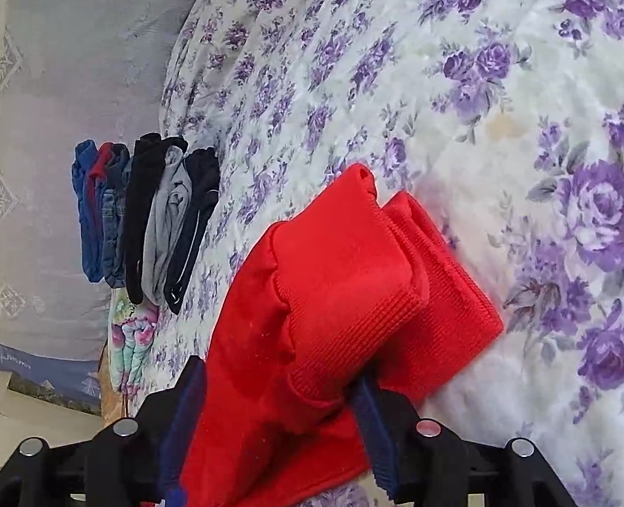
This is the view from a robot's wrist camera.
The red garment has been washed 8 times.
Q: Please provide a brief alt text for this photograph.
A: Gripper at a red garment on floral fabric
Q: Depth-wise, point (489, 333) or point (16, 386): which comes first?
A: Of point (16, 386) and point (489, 333), the one nearer the lens is point (489, 333).
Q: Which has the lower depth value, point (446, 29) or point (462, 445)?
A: Between point (446, 29) and point (462, 445), the lens is nearest to point (462, 445).
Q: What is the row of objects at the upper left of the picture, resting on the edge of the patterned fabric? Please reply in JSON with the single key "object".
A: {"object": "folded clothes"}
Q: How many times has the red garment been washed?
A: 8 times
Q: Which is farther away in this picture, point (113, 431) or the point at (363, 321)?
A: Out of point (113, 431) and the point at (363, 321), the one further from the camera is the point at (363, 321).
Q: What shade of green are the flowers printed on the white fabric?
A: They are purple, not green.
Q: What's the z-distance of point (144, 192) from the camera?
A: Seen from the camera, point (144, 192) lies at a depth of 475 millimetres.
